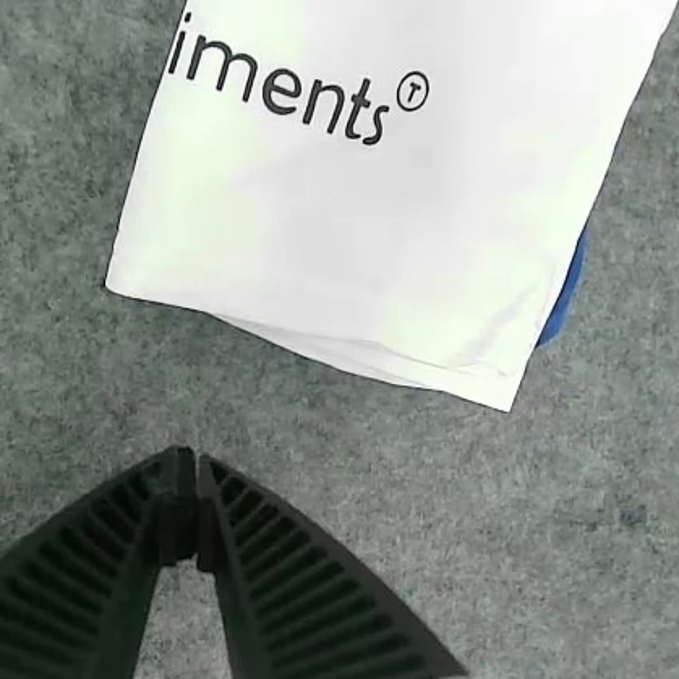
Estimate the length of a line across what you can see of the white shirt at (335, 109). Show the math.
Real span ≈ 13.9 cm
Edges: (167, 56), (596, 193)
Span in the image = √((596 − 167)² + (193 − 56)²) = 450 px
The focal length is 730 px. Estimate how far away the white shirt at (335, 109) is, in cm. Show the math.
Depth = focal length × real span ÷ span in the image = 730 × 13.9 ÷ 450 = 22.5 cm
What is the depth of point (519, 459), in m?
0.293
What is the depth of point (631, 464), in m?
0.303
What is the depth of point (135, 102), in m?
0.244
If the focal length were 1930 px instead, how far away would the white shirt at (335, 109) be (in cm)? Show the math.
Depth = focal length × real span ÷ span in the image = 1930 × 13.9 ÷ 450 = 59.6 cm
